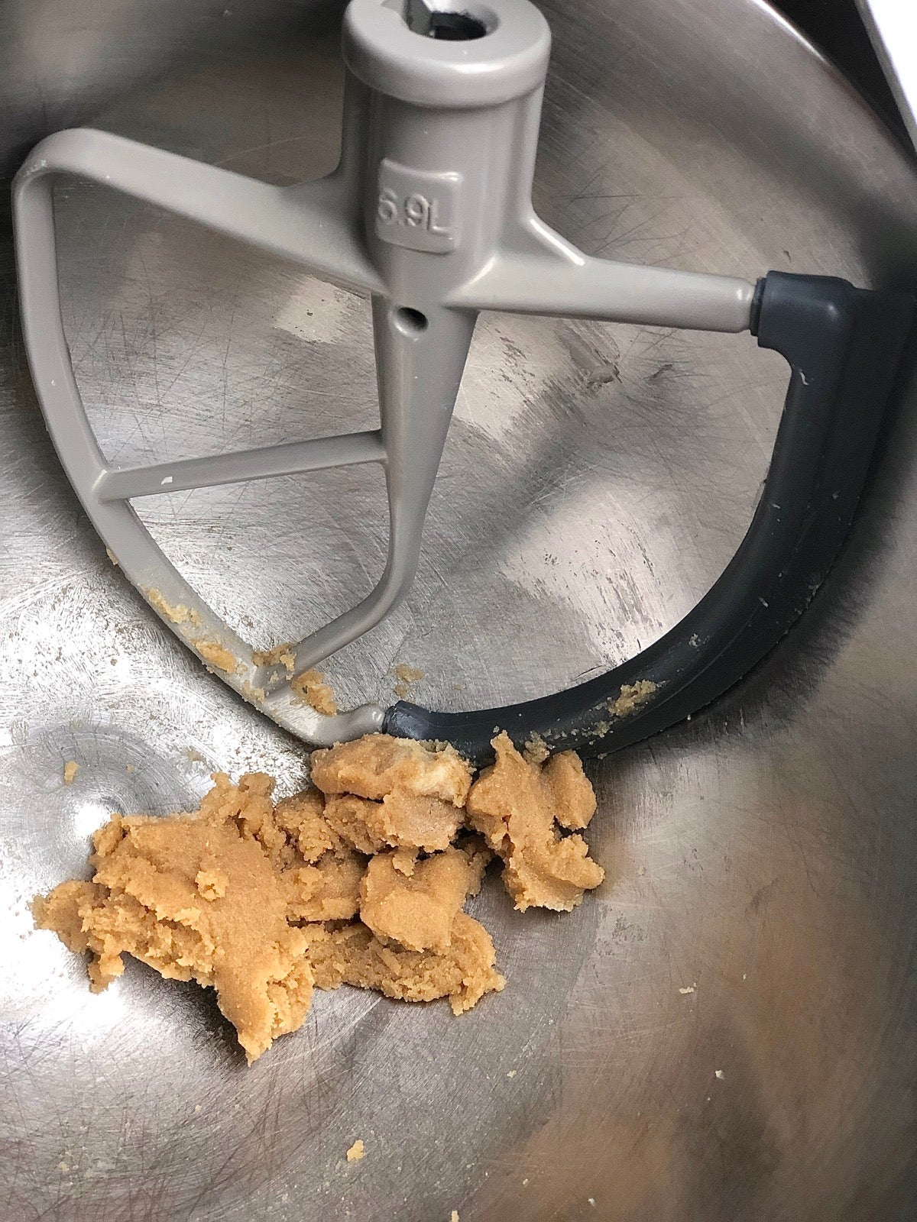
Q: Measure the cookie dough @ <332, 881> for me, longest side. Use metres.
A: It's 0.120 metres long.
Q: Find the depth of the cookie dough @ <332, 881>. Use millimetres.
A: Roughly 402 millimetres from the viewpoint.
